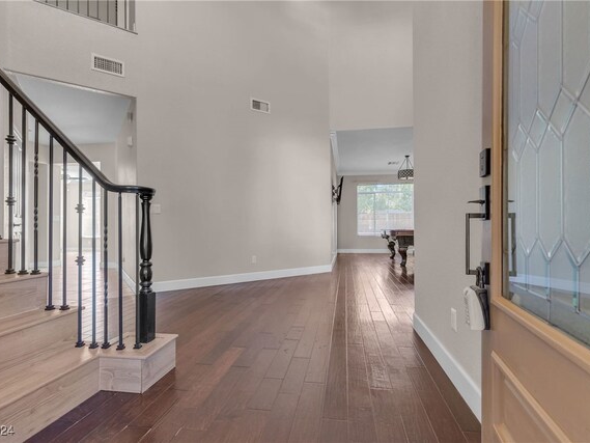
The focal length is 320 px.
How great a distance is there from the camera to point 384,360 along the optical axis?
208cm

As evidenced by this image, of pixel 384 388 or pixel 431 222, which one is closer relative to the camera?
pixel 384 388

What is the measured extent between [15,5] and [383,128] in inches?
215

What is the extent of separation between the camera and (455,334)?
5.77ft

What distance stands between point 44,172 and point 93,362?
6.86 meters

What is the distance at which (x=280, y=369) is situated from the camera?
6.38ft

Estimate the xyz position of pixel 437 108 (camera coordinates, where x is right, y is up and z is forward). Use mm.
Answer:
(903, 720, 2045)

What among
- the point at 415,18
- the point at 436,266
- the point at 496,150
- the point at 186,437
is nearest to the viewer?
the point at 496,150

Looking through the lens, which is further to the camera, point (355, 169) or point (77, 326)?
point (355, 169)

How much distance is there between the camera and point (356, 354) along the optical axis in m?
2.18

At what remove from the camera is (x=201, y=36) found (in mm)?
4557

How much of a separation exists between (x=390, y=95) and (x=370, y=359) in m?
5.27

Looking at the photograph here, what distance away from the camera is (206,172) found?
456 cm

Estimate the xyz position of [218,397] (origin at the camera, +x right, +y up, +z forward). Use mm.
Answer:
(-395, -904, 1617)

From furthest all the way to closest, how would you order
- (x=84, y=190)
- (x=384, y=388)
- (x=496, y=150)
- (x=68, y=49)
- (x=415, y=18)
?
(x=84, y=190) > (x=68, y=49) > (x=415, y=18) > (x=384, y=388) > (x=496, y=150)

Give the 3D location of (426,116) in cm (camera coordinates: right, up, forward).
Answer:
(94, 75, 229)

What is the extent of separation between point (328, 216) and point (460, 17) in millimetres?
4454

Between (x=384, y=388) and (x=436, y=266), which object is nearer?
(x=384, y=388)

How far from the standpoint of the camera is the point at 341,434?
1.35 m

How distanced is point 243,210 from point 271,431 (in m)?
3.76

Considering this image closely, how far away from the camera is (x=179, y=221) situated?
434cm

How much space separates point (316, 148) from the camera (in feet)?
19.0

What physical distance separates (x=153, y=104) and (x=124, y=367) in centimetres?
358
